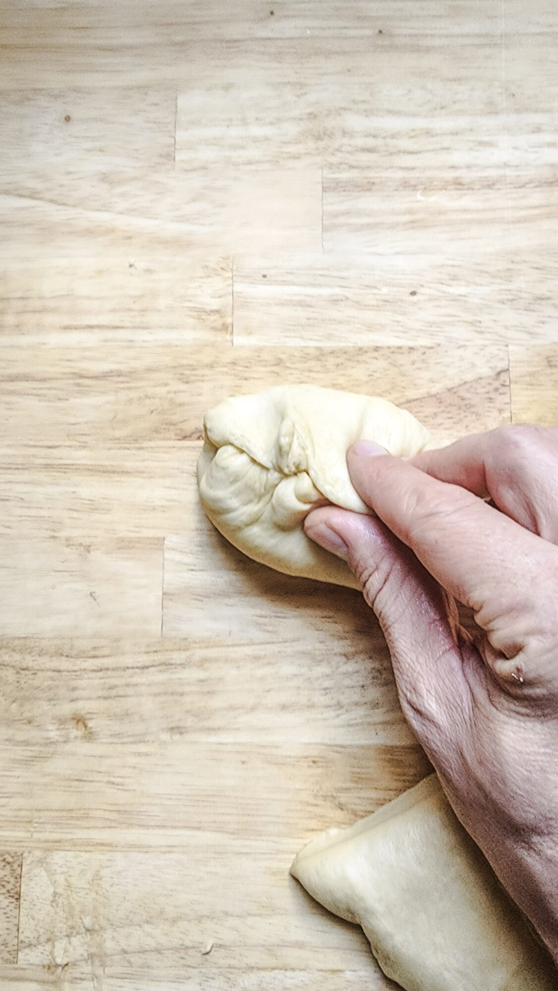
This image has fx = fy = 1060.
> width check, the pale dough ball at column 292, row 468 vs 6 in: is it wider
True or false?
false
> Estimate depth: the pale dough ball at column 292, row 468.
around 30.9 cm
